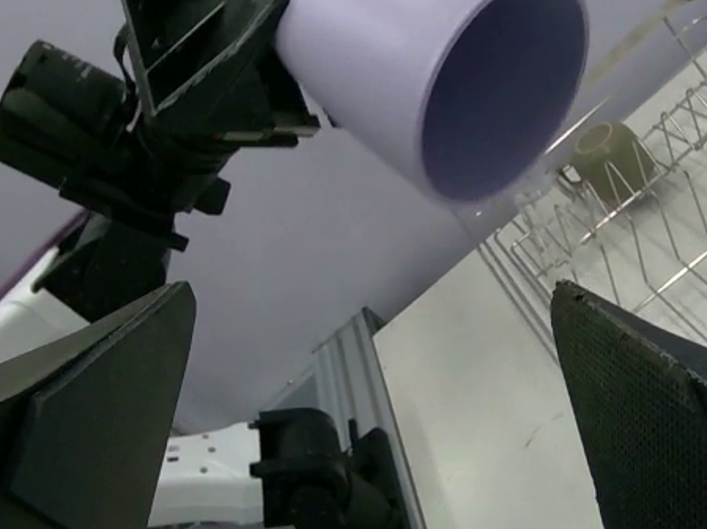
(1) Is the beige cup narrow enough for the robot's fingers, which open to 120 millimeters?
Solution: Yes.
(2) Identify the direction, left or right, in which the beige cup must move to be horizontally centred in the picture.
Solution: left
